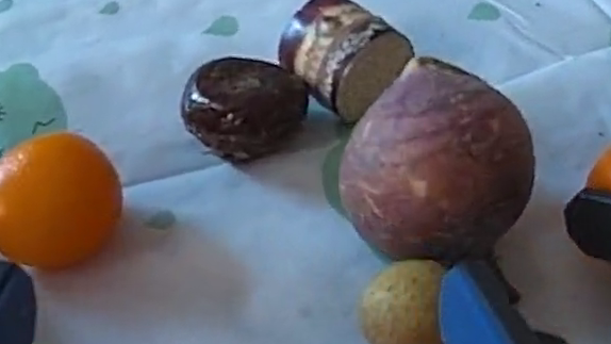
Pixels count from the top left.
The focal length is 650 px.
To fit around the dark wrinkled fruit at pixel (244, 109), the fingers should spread 3 centimetres.
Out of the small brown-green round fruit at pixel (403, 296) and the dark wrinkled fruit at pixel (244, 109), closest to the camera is the small brown-green round fruit.
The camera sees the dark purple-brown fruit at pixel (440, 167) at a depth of 14 centimetres.
